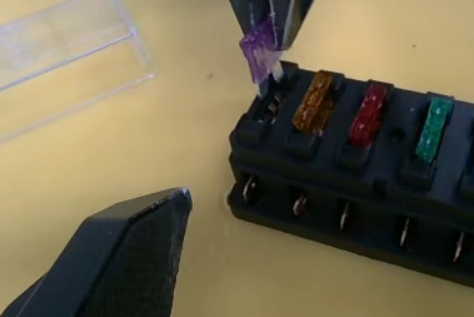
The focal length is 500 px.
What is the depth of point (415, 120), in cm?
14.2
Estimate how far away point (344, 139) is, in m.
0.141
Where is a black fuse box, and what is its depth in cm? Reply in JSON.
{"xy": [432, 218], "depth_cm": 13.0}
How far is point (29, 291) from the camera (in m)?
0.064
